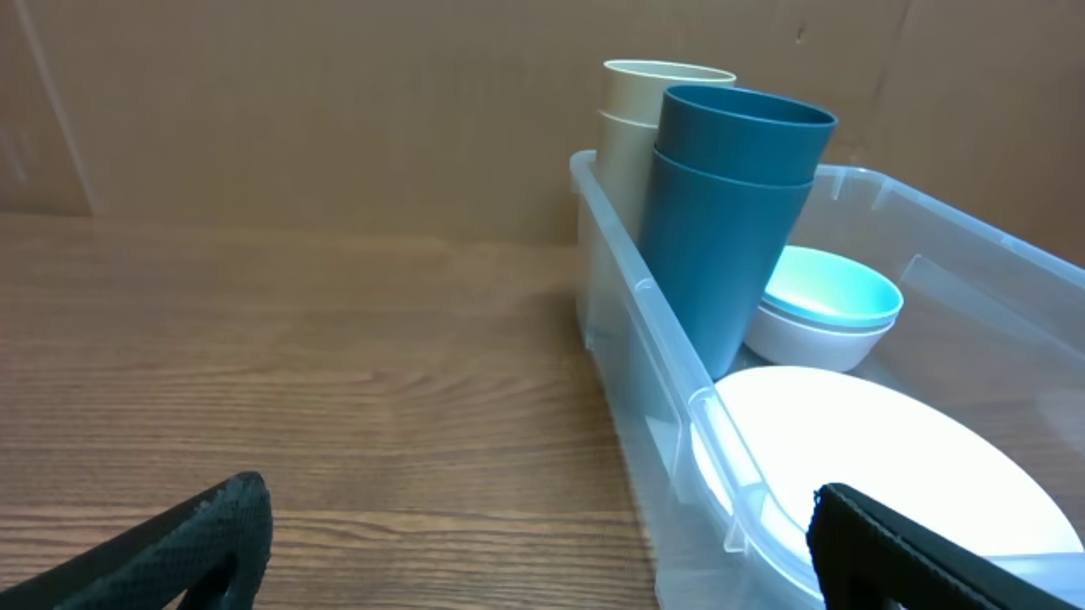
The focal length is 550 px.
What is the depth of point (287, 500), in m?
0.291
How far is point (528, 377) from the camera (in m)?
0.404
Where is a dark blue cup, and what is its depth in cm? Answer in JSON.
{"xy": [743, 134], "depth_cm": 25.8}
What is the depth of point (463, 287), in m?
0.515
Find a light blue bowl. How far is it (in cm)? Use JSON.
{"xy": [826, 288], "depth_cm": 44.8}
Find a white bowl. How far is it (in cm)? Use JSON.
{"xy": [789, 341], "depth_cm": 40.2}
